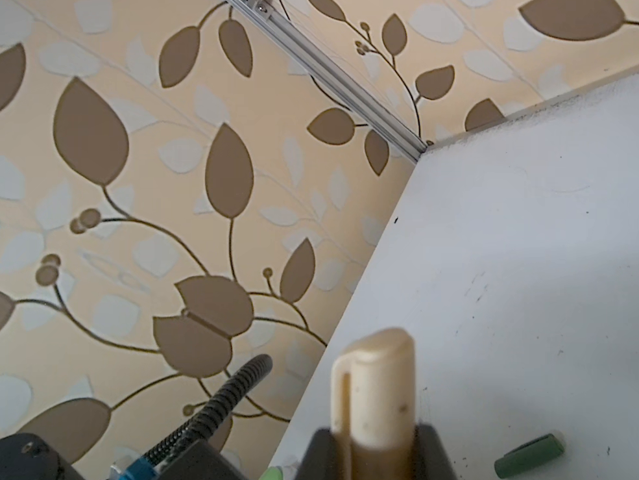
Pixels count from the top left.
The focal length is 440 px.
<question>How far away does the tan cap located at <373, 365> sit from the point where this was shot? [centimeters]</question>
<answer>8.2cm</answer>
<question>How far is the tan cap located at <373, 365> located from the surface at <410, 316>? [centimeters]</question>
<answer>51.3cm</answer>
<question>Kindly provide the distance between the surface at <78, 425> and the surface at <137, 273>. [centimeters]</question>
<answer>21.0cm</answer>
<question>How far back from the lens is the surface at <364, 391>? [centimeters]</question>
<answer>8.4cm</answer>
